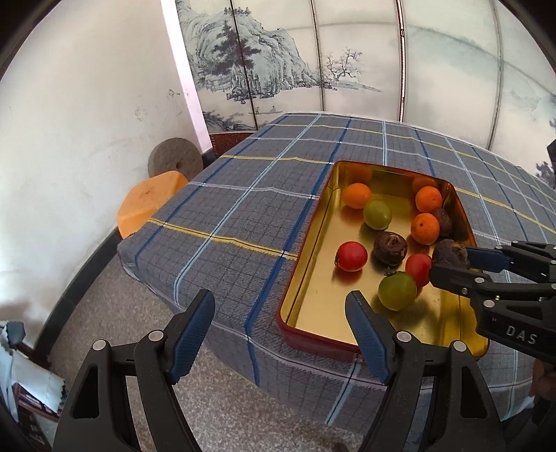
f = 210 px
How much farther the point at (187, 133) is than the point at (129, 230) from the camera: 81.5 cm.
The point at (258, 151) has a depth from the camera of 44.0 cm.
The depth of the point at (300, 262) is 17.6 cm.
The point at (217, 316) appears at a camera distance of 19.8 cm.
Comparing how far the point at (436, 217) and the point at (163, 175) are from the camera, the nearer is the point at (436, 217).
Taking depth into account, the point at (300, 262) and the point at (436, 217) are 18.3 cm apart.
